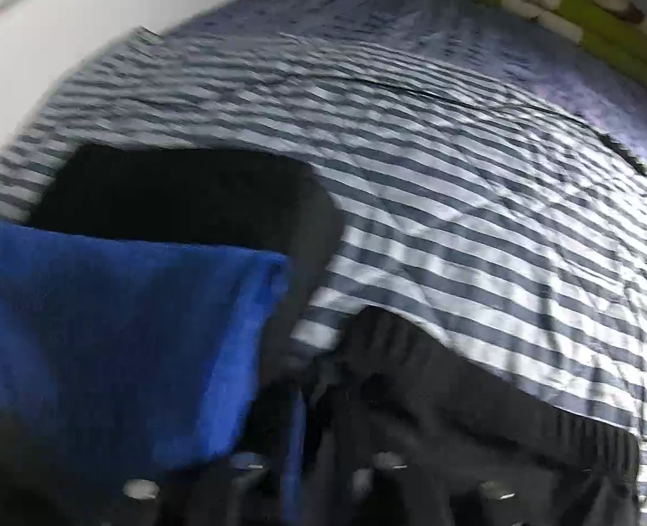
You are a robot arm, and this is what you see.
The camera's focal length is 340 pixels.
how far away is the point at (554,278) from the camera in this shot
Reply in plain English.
218 mm or so.
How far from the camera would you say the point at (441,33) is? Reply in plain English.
512 mm.
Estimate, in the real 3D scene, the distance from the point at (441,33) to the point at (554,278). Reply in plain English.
roughly 536 mm
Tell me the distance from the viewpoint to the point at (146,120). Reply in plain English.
Roughly 318 mm.
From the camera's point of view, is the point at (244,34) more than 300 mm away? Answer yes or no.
yes
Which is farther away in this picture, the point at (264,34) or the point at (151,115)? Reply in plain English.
The point at (264,34), I'd say.
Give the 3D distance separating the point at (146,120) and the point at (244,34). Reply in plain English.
Somewhere around 274 mm.
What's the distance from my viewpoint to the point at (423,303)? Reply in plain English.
Roughly 206 mm.
